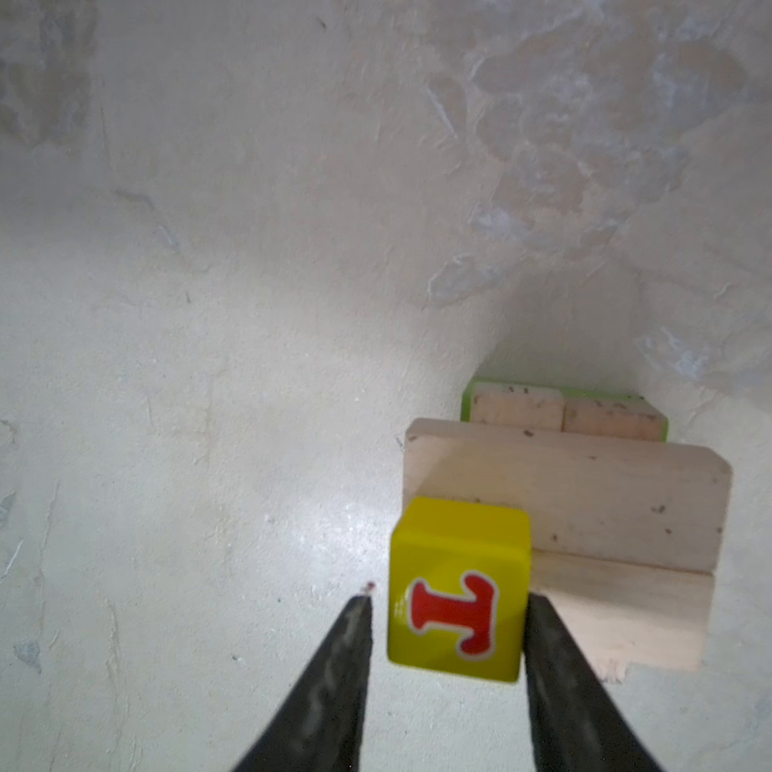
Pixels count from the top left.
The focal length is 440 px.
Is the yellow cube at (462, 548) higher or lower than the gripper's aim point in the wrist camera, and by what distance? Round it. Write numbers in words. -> up by two centimetres
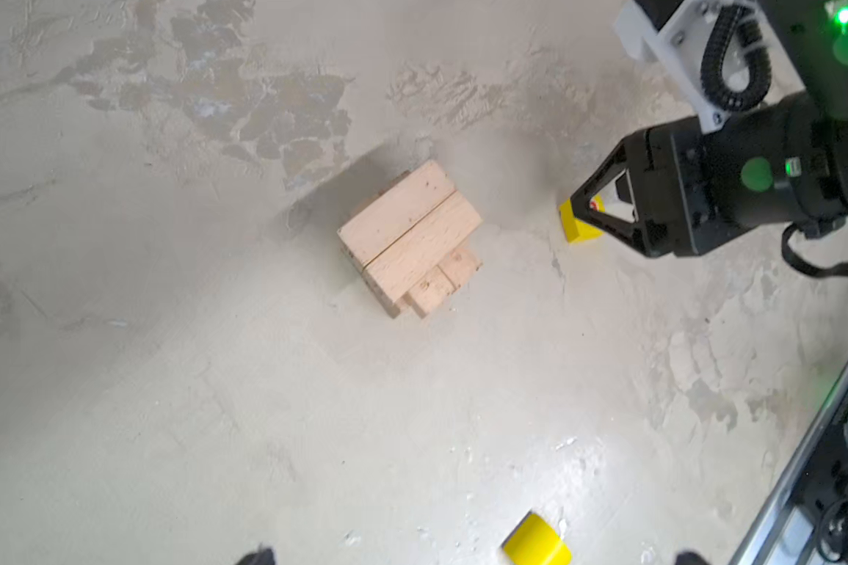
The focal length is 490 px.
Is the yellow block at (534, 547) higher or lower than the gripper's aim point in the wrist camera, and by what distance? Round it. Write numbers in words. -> down by twenty centimetres
